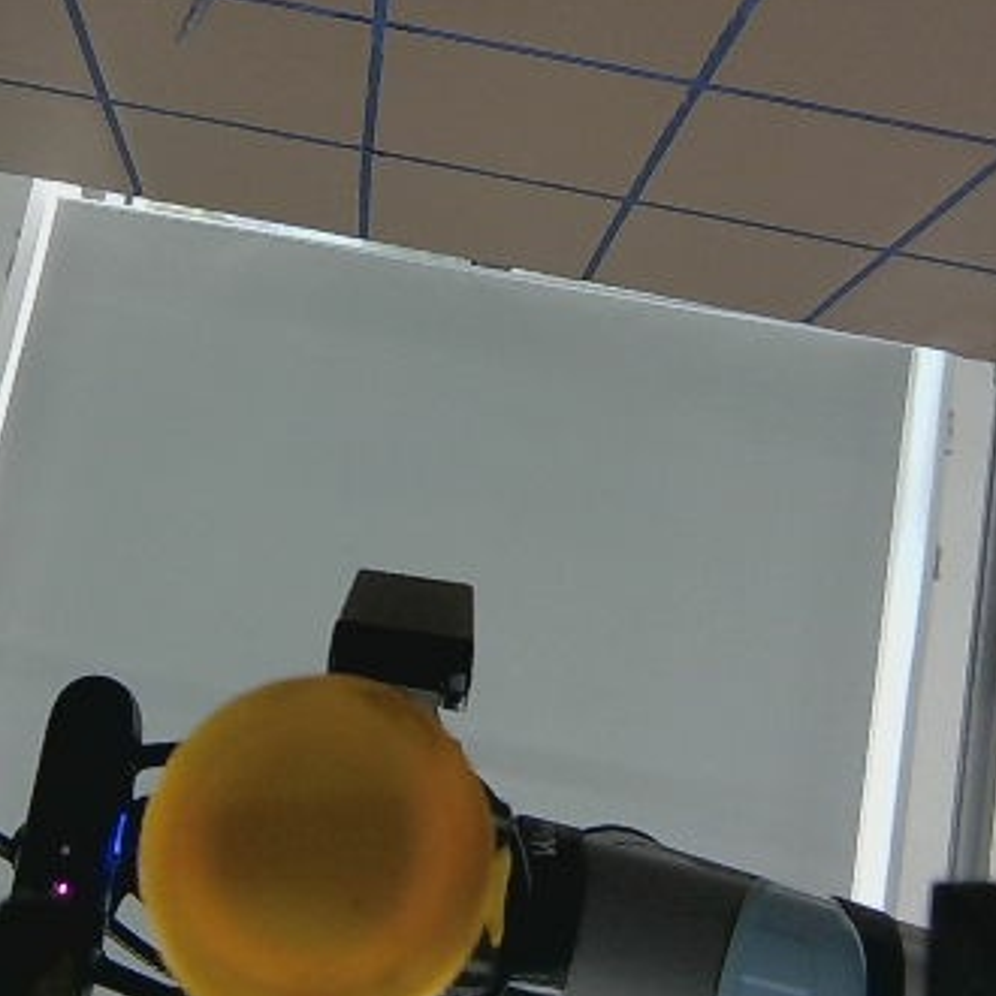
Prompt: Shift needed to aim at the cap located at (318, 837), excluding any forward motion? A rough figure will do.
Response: 2cm left; 1cm up

